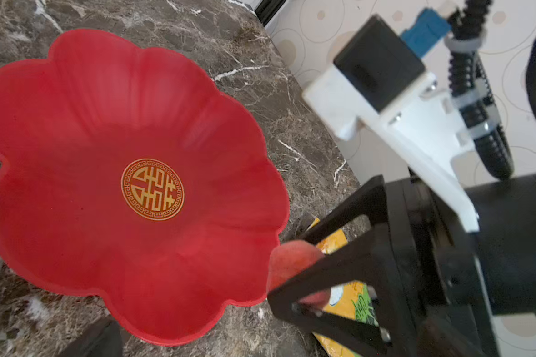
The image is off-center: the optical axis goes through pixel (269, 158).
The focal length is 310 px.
<question>Suppose the camera sits at the origin with axes x right, y up, z forward. Where, in meters, is the shiny gold emblem?</question>
<answer>(-0.108, -0.018, 0.286)</answer>
